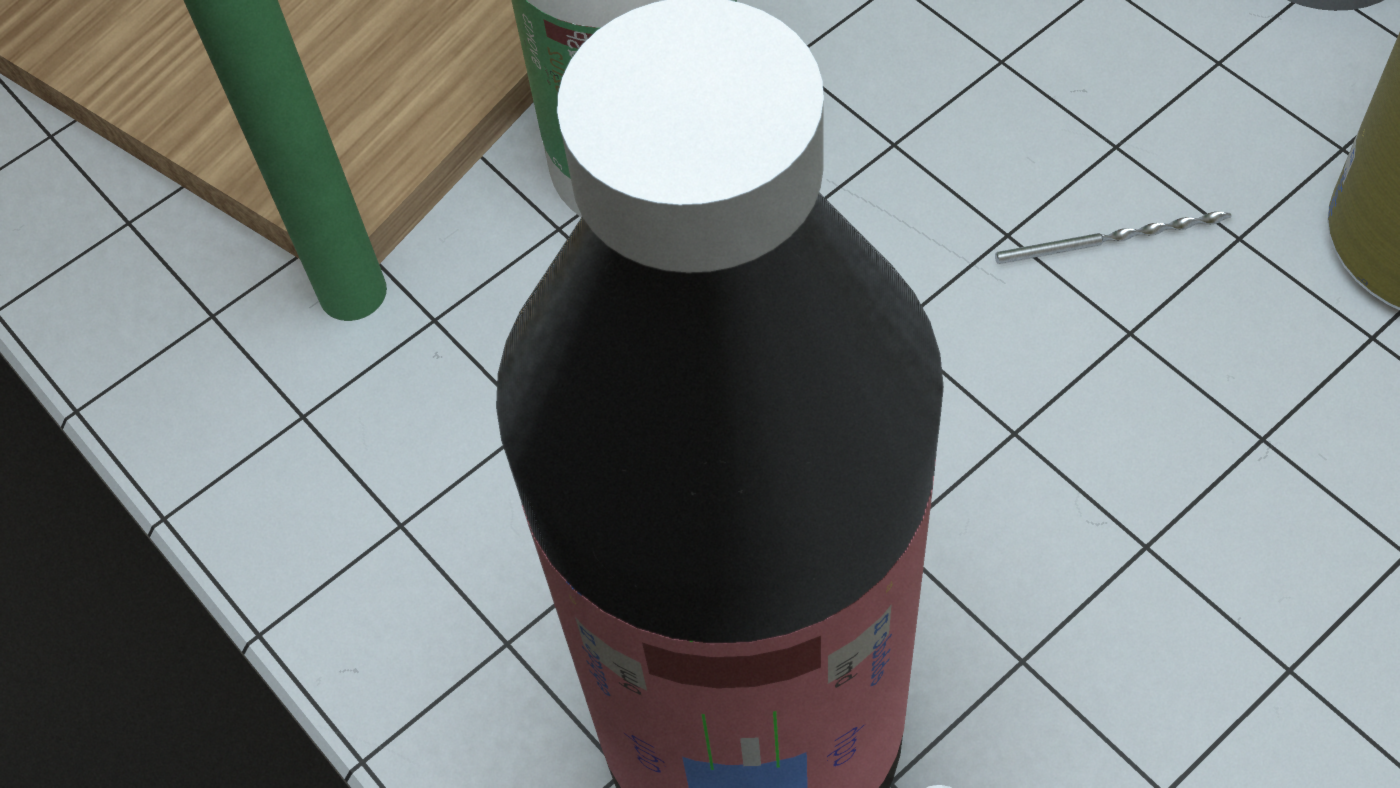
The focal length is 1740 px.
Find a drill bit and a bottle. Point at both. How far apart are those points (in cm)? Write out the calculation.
Drill bit: pixel (1101, 238), depth ≈ 42.6 cm
Bottle: pixel (722, 419), depth ≈ 21.8 cm
Difference in the image plane ≈ 10.4 cm
Depth difference = 42.6 - 21.8 = 20.8 cm
Straight-line distance = sqrt(difference in the image plane^2 + depth difference^2) = sqrt(10.4^2 + 20.8^2) = 23.3 cm
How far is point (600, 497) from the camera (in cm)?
23.0
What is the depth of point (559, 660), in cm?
38.2
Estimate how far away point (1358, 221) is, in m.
0.403
